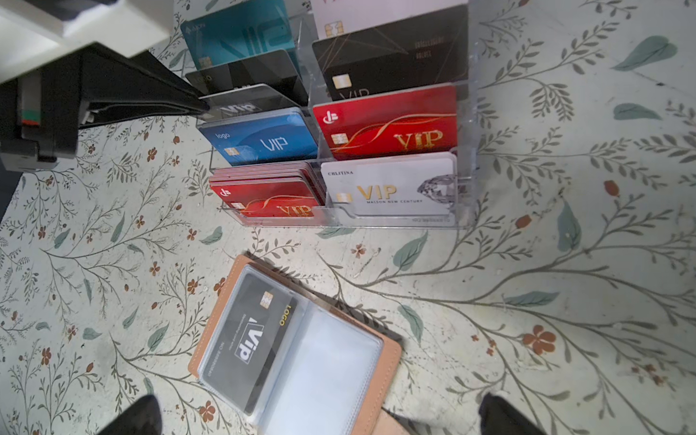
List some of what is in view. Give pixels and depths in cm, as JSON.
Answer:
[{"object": "black card", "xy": [248, 97], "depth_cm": 21.6}]

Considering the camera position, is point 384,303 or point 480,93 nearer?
point 384,303

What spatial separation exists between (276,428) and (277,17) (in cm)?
26.1

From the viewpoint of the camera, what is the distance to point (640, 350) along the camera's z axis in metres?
0.184

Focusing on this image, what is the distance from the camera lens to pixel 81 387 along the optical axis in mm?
311

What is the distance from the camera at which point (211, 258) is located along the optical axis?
0.985 ft

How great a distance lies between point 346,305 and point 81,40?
0.204 meters

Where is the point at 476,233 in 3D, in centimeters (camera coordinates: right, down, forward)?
(8.6, 1.0, 22.9)

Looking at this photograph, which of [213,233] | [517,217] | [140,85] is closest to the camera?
[140,85]

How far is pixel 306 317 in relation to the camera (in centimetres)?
24.1

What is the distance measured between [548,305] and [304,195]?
170 millimetres

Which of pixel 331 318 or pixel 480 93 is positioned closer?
pixel 331 318

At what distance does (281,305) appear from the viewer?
0.248m

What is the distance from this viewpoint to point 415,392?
0.700 feet

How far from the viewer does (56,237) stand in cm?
39.7

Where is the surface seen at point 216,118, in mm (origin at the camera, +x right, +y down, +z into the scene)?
(-100, -70, 240)

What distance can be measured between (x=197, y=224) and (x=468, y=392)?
27.2cm

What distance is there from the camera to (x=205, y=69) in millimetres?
226
